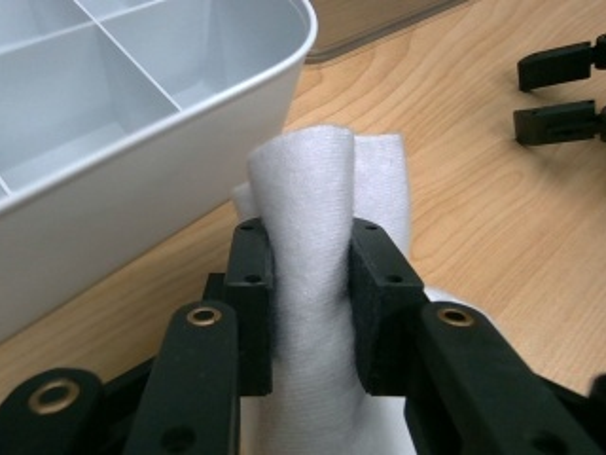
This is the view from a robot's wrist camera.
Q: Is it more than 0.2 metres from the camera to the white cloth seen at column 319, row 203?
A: no
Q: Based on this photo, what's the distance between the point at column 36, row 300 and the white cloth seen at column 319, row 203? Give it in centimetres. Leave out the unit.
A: 11.1
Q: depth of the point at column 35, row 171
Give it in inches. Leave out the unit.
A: 6.9
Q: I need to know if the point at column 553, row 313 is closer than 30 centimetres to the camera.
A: yes
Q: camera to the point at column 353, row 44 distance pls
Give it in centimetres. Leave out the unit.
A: 27.8
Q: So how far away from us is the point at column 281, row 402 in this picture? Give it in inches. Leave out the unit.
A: 3.5
